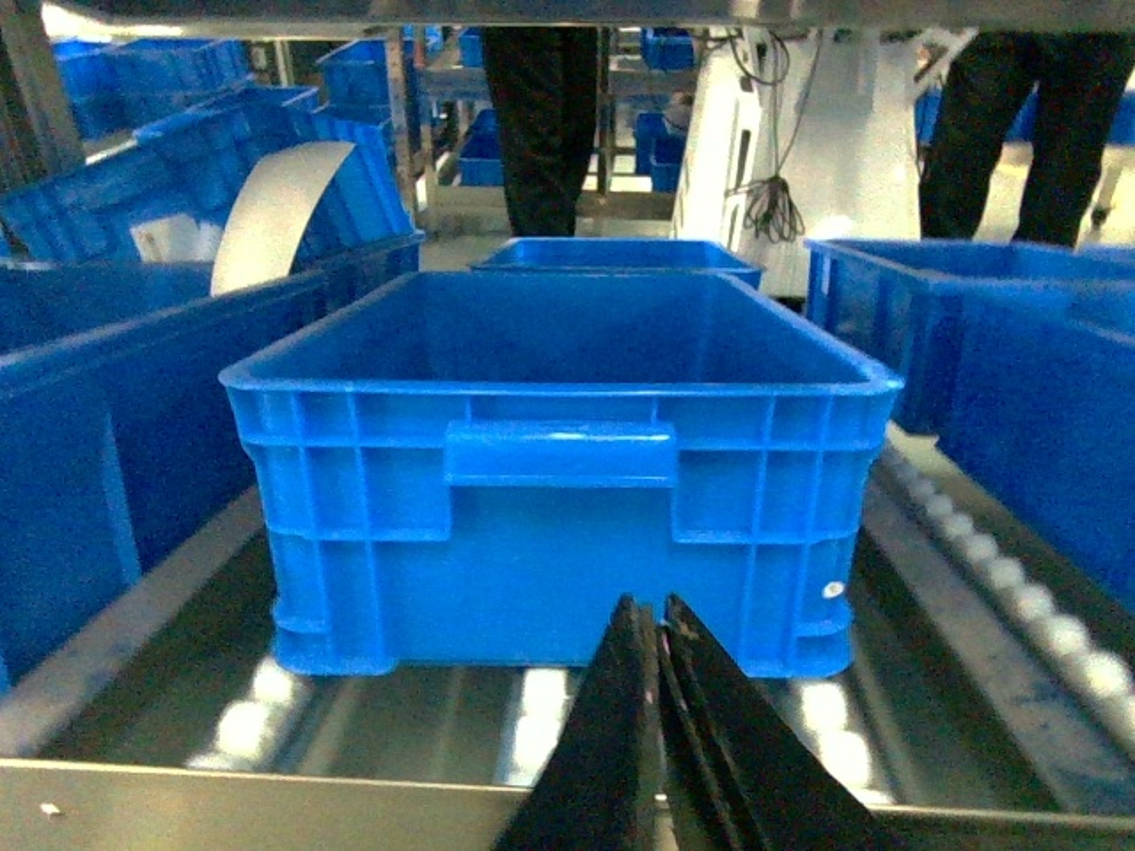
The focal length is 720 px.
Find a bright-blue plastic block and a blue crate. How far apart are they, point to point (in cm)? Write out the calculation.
Bright-blue plastic block: pixel (1038, 426), depth ≈ 55.9 cm
Blue crate: pixel (490, 452), depth ≈ 32.4 cm
Gap in the image plane ≈ 39.9 cm
Depth gap = 55.9 - 32.4 = 23.5 cm
Straight-line distance = sqrt(gap in the image plane^2 + depth gap^2) = sqrt(39.9^2 + 23.5^2) = 46.3 cm
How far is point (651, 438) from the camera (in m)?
0.318
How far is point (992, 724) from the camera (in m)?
0.345
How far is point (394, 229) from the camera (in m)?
1.072
